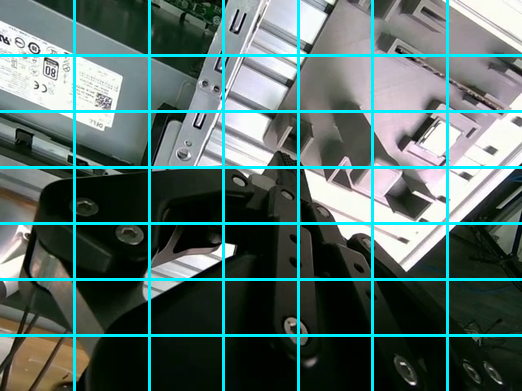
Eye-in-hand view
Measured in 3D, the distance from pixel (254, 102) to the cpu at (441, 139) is 211 mm.
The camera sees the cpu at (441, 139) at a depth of 355 mm.
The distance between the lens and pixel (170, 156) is 212 mm.
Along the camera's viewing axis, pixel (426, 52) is 319 mm out.
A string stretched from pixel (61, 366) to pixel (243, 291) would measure 1115 mm.
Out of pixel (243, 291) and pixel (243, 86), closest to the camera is pixel (243, 291).
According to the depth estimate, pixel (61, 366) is 914 mm from the camera.
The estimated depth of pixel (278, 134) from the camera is 355 mm.
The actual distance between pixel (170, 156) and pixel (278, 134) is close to 169 mm.
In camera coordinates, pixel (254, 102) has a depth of 362 mm.
